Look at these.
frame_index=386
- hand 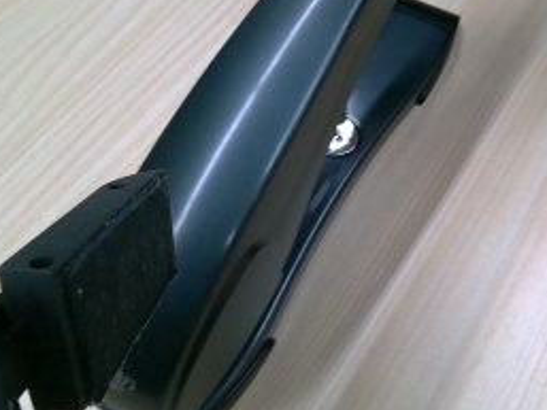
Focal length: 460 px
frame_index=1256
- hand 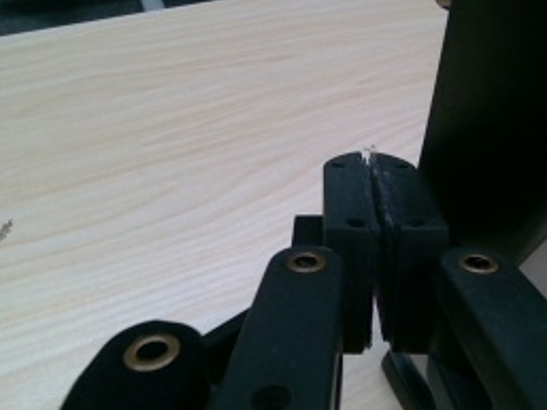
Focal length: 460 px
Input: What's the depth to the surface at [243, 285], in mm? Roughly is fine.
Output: approx. 271 mm
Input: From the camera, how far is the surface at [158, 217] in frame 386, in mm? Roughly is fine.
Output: approx. 93 mm
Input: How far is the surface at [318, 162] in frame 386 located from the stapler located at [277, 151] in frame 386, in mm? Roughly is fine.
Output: approx. 27 mm
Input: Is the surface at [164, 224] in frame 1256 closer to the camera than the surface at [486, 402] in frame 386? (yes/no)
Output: no
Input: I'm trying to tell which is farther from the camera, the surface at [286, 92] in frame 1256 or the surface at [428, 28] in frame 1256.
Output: the surface at [428, 28] in frame 1256
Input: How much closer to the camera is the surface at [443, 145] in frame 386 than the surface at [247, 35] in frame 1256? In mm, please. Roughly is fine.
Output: 220 mm
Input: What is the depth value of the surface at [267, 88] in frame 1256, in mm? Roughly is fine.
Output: approx. 381 mm
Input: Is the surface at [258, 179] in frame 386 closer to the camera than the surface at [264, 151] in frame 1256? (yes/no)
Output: yes
